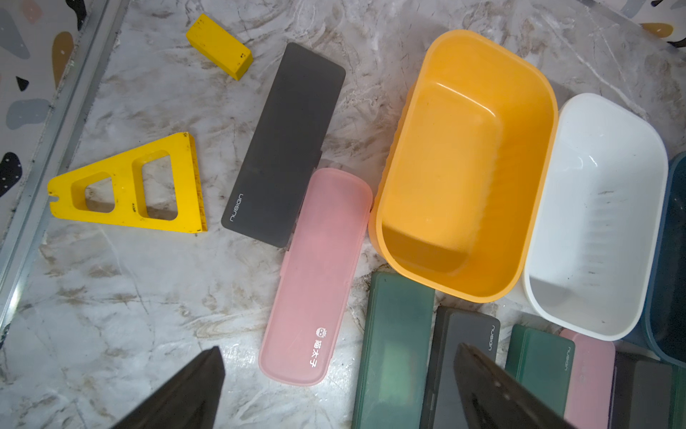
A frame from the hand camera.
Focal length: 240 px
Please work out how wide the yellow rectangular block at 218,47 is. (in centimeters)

approximately 3.4 centimeters

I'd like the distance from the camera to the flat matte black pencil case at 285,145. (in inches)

approximately 9.8 inches

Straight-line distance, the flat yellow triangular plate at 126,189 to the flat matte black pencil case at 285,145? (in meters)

approximately 0.155 meters

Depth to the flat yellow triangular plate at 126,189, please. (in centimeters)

approximately 22.9 centimeters

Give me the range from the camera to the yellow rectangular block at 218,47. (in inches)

approximately 9.9 inches

